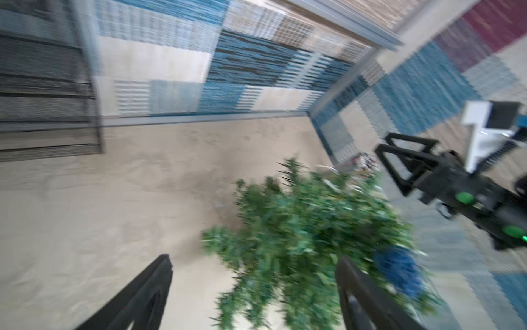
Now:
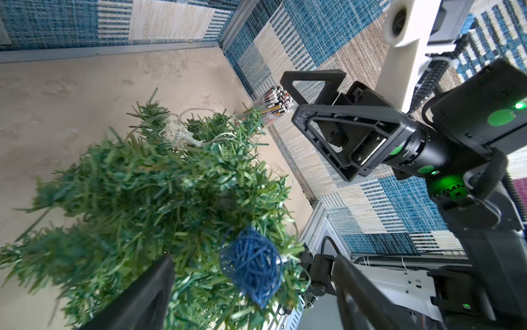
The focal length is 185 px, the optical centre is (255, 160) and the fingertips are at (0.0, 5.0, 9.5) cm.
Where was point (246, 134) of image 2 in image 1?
[367, 189]
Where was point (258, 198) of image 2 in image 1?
[396, 229]
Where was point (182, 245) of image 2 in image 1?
[335, 250]
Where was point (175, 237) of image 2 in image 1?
[329, 244]
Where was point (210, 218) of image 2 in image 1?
[350, 239]
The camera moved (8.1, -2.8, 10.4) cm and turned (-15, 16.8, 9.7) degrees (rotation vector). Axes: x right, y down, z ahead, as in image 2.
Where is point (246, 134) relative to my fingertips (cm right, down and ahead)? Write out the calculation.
Same point in image 1: (367, 189)
Lens distortion: small
Corrected for the turn = (367, 189) rotated by (15, -16.8, -9.7) degrees = (302, 127)
Parallax in x = 302 - 246 = 56 px
Pixels from centre = 302 - 255 = 47 px
Depth = (focal length · move right - pixels from centre · move ahead) / parallax = (185 · 8.1 - 47 · 10.4) / 56 = (1498.5 - 488.8) / 56 = 1009.7 / 56 = 18.0 cm
Right of the camera ≈ -0.8 cm
Down from the camera ≈ -2.4 cm
Offset = (right, down, depth) - fingertips = (-0.8, -2.4, 18.0) - (0.0, 5.0, 9.5) = (-0.8, -7.4, 8.5) cm
Between the fingers? no
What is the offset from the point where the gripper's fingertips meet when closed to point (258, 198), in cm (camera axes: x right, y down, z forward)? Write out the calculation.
Same point in image 1: (396, 229)
Lens distortion: small
Corrected for the turn = (396, 229) rotated by (15, -16.8, -9.7) degrees = (324, 156)
Parallax in x = 324 - 258 = 66 px
Pixels from centre = 324 - 255 = 69 px
Depth = (focal length · move right - pixels from centre · move ahead) / parallax = (185 · 8.1 - 69 · 10.4) / 66 = (1498.5 - 717.6) / 66 = 780.9 / 66 = 11.8 cm
Right of the camera = (x - centre x) · depth / focal length = (258 - 255) · 11.8 / 185 = 0.2 cm
Down from the camera = (y - centre y) · depth / focal length = (198 - 160) · 11.8 / 185 = 2.4 cm
Offset = (right, down, depth) - fingertips = (0.2, 2.4, 11.8) - (0.0, 5.0, 9.5) = (0.2, -2.6, 2.3) cm
Between the fingers? no
